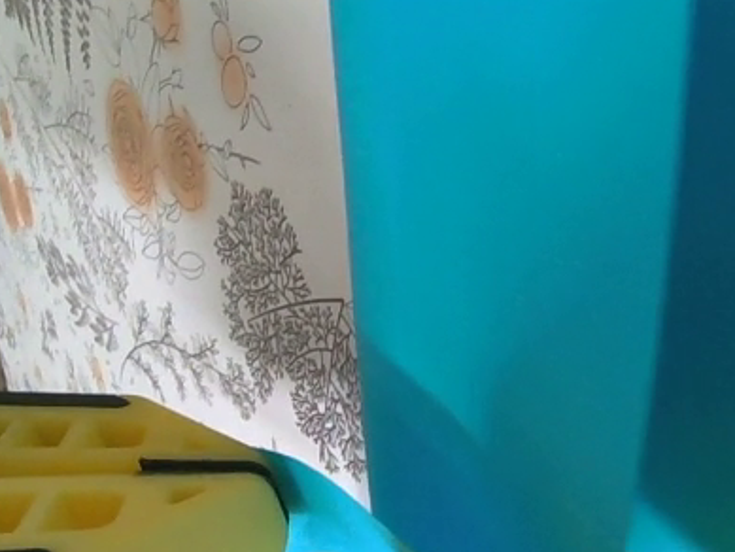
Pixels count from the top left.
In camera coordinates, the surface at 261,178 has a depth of 17.7 centimeters.
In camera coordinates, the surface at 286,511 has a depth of 13.2 centimeters.
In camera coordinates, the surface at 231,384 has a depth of 22.0 centimeters.
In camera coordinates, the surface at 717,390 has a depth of 7.7 centimeters.
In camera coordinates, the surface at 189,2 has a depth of 18.7 centimeters.
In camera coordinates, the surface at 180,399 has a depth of 26.1 centimeters.
